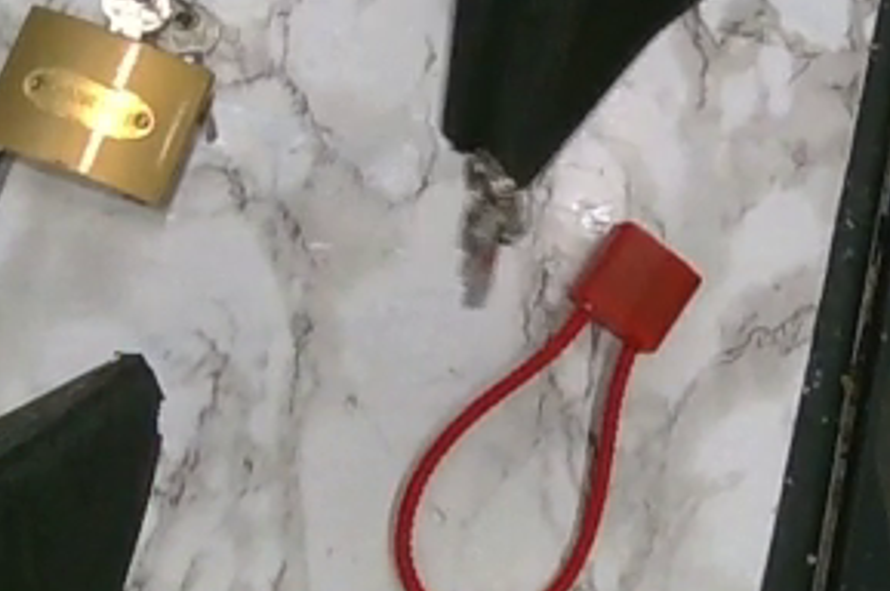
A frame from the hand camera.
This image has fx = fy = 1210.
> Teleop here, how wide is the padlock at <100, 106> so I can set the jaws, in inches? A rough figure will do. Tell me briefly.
Roughly 2 inches.
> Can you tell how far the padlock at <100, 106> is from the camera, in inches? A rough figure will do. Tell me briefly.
14 inches from the camera.
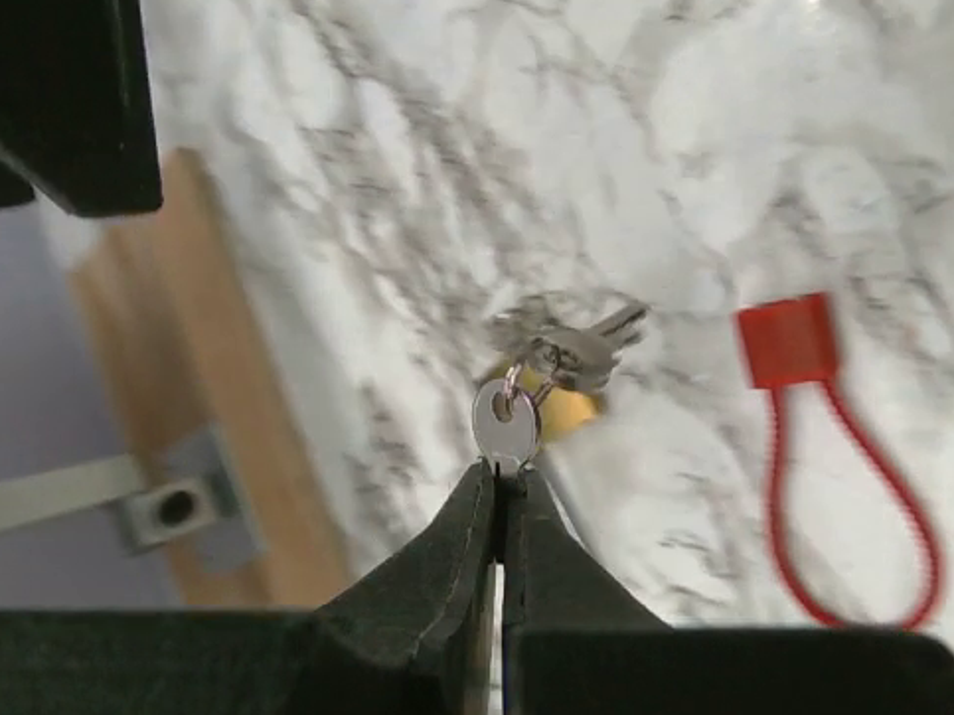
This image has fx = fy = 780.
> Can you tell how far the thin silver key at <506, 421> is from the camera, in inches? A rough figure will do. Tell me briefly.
5 inches from the camera.
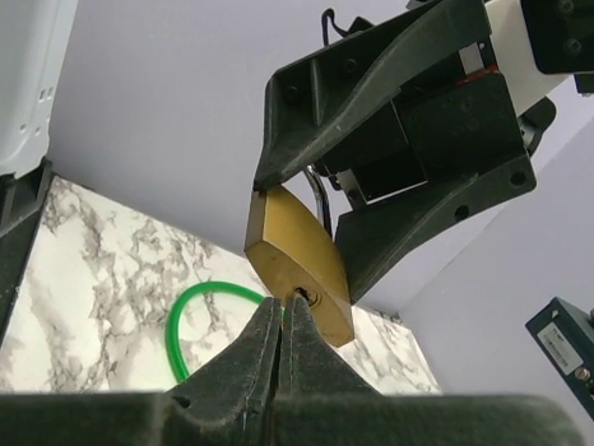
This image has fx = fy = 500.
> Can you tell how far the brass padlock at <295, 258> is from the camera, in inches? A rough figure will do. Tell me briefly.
7 inches from the camera.
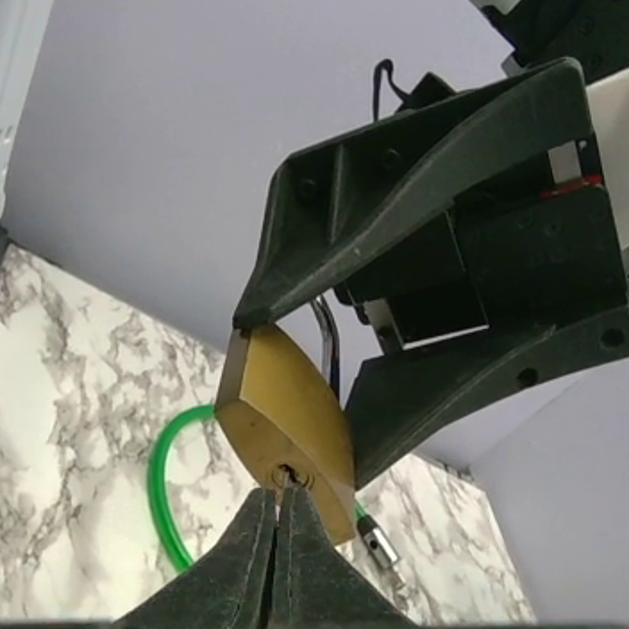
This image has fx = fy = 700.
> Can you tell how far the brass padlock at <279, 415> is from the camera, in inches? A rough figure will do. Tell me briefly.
7 inches from the camera.
